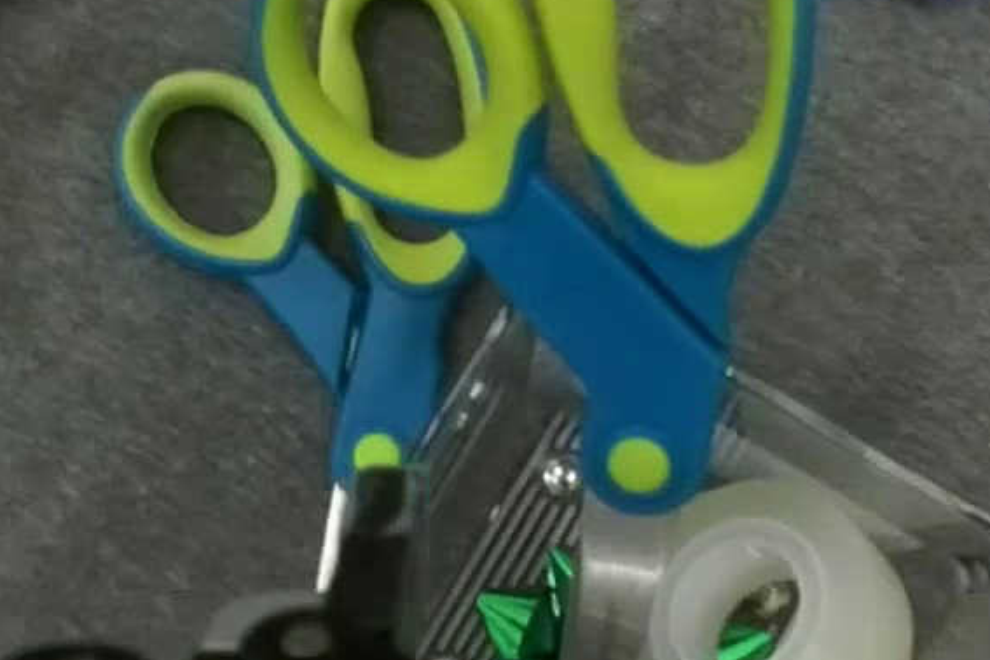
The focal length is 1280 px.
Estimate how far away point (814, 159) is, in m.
0.292
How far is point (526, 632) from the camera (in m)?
0.265
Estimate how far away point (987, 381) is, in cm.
28.8
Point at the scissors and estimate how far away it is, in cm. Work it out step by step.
Pixel: (367, 323)
Edges: (218, 72), (409, 452)
Size in pixels = sqrt((409 - 218)^2 + (452 - 72)^2) = 425 px
True size ≈ 9.2 cm
Depth = focal length * true size / size in pixels = 1280 * 9.2 / 425 = 27.7 cm
